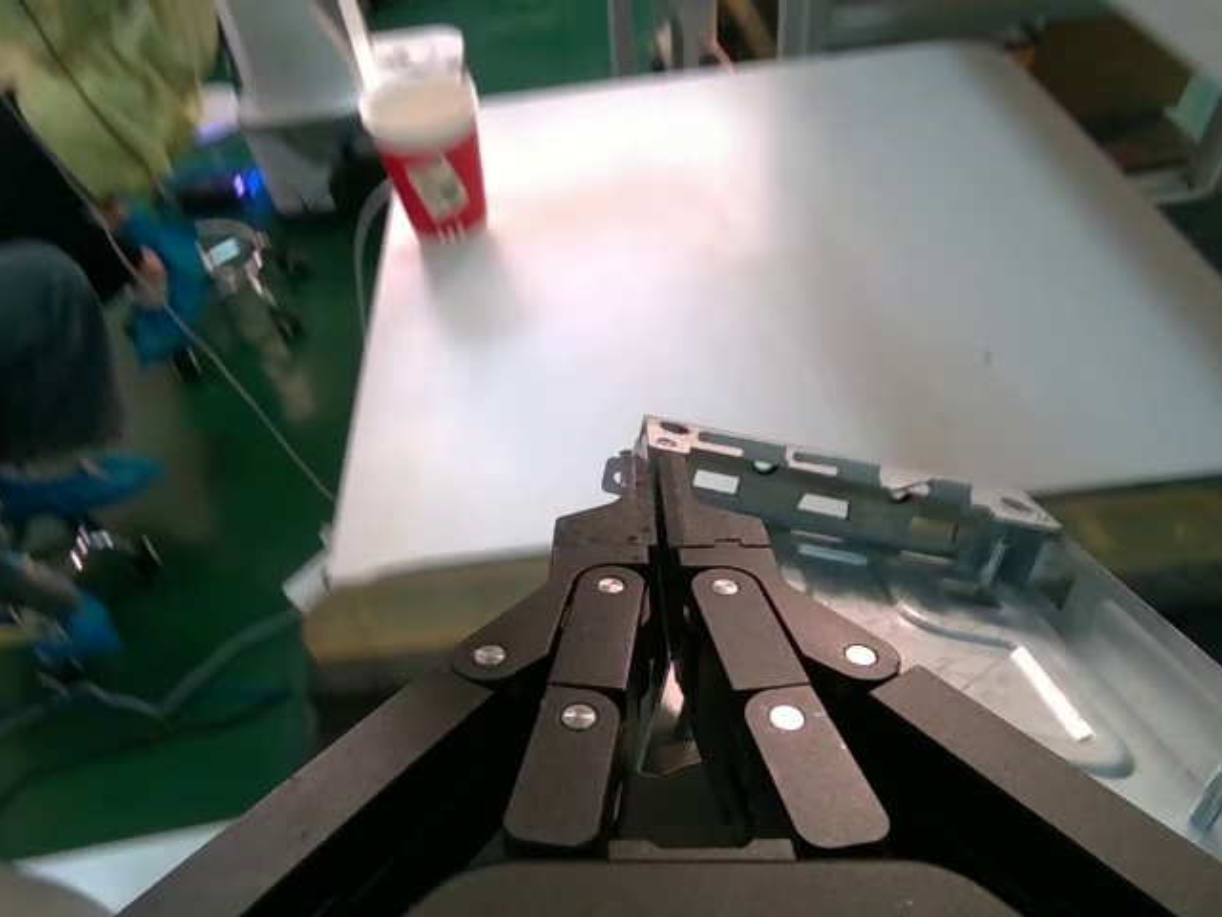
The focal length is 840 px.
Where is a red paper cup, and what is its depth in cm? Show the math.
Location: (421, 109)
Edges: (416, 76), (431, 240)
Apparent span = sqrt((431 - 416)^2 + (240 - 76)^2) = 165 px
Physical span ≈ 11.4 cm
Distance from the camera = focal length * physical span / apparent span = 840 * 11.4 / 165 = 58.0 cm
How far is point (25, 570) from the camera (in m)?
1.024
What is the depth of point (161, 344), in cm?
164.7
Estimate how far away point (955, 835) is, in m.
0.086
